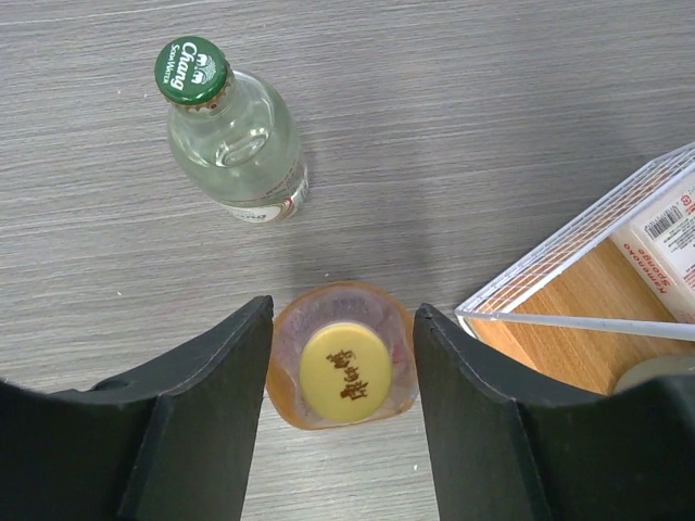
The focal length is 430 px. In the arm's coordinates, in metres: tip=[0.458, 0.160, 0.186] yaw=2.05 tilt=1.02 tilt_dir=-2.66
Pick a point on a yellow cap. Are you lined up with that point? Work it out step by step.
Yellow cap: pixel (345, 360)
Where the gripper would land if it went straight down: (342, 312)
Error right in the image ≈ 0.002 m
Error up in the image ≈ -0.017 m
Image right, in the arm's axes = (cos(yaw), sin(yaw)) = (cos(2.05), sin(2.05)) = (-0.461, 0.887)
Image up, in the arm's axes = (-sin(yaw), cos(yaw)) = (-0.887, -0.461)
Move = error right * image right + error up * image up = 0.002 * (-0.461, 0.887) + (-0.017) * (-0.887, -0.461) = (0.014, 0.010) m
New position = tip + move = (0.458, 0.160) + (0.014, 0.010) = (0.472, 0.170) m
Distance to move = sqrt(0.014^2 + 0.010^2) = 0.017 m
Lined up (within 0.02 m)? 0.017 < 0.02, so yes
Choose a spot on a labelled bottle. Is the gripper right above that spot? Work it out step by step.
Labelled bottle: pixel (235, 143)
Where the gripper would land if it went straight down: (342, 312)
Error right in the image ≈ -0.050 m
Error up in the image ≈ 0.075 m
Image right, in the arm's axes = (cos(yaw), sin(yaw)) = (cos(2.05), sin(2.05)) = (-0.461, 0.887)
Image up, in the arm's axes = (-sin(yaw), cos(yaw)) = (-0.887, -0.461)
Move = error right * image right + error up * image up = -0.050 * (-0.461, 0.887) + 0.075 * (-0.887, -0.461) = (-0.043, -0.079) m
New position = tip + move = (0.458, 0.160) + (-0.043, -0.079) = (0.415, 0.081) m
Distance to move = sqrt((-0.043)^2 + (-0.079)^2) = 0.090 m
Lined up (within 0.02 m)? 0.090 >= 0.02, so no
